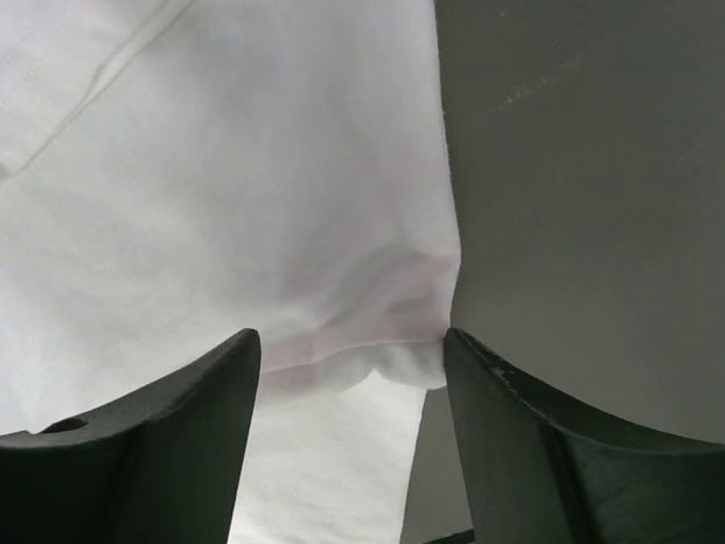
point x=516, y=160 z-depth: 0.143 m
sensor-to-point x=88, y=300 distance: 0.170 m
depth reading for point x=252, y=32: 0.125 m
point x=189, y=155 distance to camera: 0.143 m
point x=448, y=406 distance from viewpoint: 0.193 m
